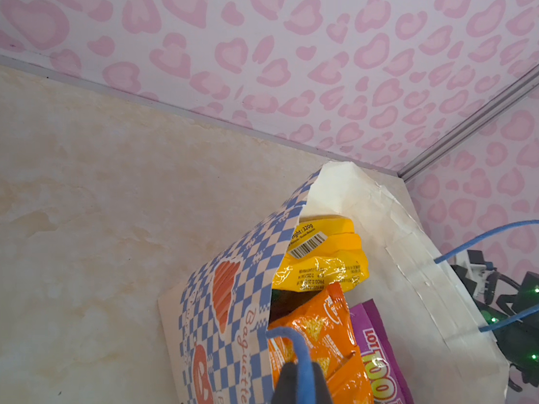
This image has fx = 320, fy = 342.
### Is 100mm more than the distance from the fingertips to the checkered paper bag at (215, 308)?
no

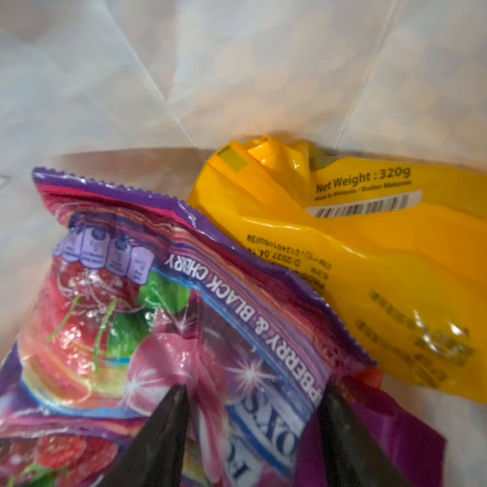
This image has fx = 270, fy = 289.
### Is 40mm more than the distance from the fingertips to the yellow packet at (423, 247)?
no

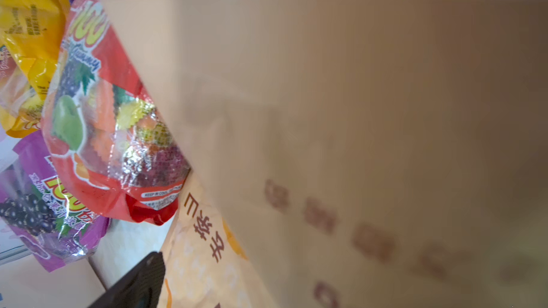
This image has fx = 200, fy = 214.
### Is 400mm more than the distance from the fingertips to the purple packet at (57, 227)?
yes

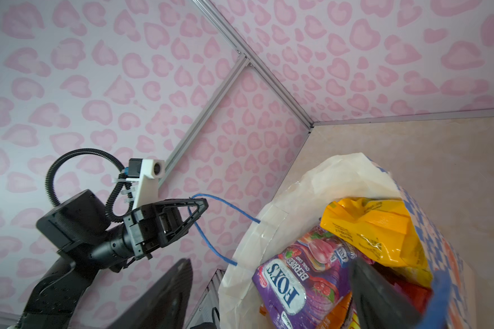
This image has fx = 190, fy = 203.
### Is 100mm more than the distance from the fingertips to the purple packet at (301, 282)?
no

